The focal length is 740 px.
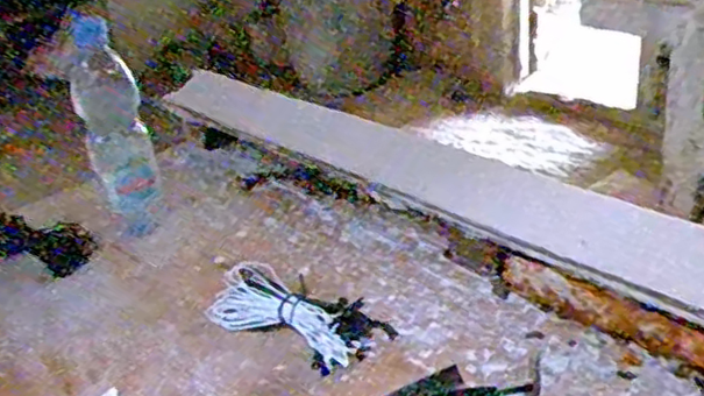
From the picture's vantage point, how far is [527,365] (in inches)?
23.53

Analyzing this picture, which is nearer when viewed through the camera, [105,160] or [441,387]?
[441,387]

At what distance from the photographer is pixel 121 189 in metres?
0.796

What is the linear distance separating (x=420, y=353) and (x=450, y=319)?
0.055 meters

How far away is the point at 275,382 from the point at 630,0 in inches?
47.32

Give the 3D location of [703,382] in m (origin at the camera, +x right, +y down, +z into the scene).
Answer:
(0.266, 0.140, 0.564)

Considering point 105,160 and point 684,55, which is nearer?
point 105,160

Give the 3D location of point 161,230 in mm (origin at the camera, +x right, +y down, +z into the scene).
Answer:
(-210, 35, 811)

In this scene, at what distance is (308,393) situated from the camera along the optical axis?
594mm

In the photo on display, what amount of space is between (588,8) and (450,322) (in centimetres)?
109.7

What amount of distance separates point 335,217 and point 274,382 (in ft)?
0.845

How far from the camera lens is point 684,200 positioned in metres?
1.547

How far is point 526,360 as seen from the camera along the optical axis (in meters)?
0.603

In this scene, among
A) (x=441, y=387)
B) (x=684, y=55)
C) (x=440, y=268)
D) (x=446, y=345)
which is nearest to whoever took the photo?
(x=441, y=387)

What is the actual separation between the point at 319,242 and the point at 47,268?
0.283m

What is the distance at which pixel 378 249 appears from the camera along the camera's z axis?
30.06 inches

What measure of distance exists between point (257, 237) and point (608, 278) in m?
0.383

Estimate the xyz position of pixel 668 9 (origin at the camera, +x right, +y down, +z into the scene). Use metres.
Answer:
(0.615, -0.365, 1.444)

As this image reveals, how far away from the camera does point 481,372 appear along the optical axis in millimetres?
588

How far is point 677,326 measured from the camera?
1.861 ft

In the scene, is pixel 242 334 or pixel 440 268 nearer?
pixel 242 334

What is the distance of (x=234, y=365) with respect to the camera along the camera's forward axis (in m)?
0.617

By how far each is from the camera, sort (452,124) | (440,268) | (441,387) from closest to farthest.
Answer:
(441,387), (440,268), (452,124)
